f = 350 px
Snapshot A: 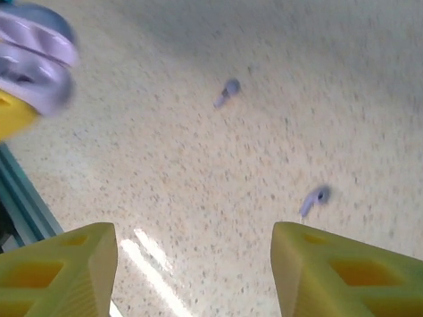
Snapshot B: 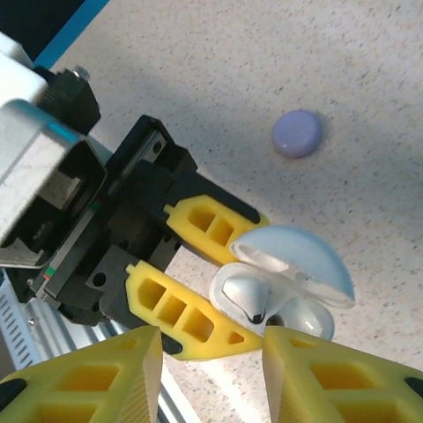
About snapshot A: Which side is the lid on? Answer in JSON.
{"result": "left"}
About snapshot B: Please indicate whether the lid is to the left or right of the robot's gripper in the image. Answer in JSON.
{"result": "right"}
